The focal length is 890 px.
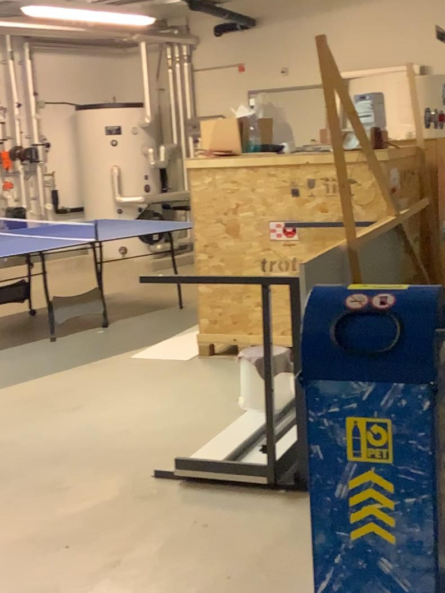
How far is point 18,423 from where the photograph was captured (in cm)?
490

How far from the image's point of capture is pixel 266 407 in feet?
14.2

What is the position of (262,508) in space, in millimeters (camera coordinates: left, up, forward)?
(-169, -874, 3706)

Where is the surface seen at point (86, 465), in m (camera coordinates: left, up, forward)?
(0.64, -0.79, 4.26)

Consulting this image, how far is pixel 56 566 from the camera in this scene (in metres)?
3.29

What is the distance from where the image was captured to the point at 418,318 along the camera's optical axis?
2.39 m

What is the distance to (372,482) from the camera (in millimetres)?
2473

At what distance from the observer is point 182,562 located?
3259mm

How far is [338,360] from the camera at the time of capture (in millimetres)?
2457

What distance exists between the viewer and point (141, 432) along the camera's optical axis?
15.4 ft

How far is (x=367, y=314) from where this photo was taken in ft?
7.98
